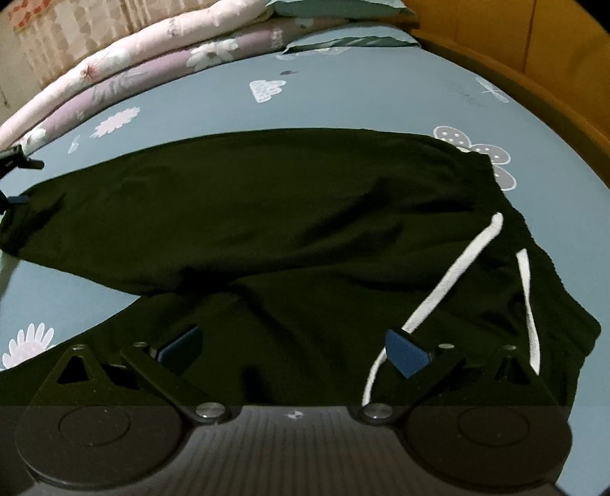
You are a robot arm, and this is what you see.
Checking point [532, 226] against point [149, 81], the farther from the camera turns out to be point [149, 81].
Point [446, 324] lies at roughly 17.3cm from the camera.
Point [332, 26] is at a depth of 66.1cm.
The front-to-back separation from point [409, 354] back to point [280, 48] is 59.5cm.
The depth at point [126, 168] is 35.8cm.
The direct distance between point [126, 168] and point [149, 81] works out to 54.9cm.
